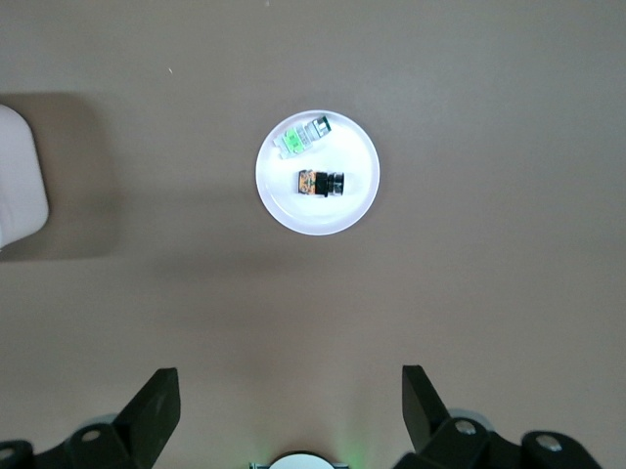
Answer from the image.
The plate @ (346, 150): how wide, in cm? 18.4 centimeters
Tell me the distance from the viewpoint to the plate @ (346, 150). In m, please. 0.569 meters
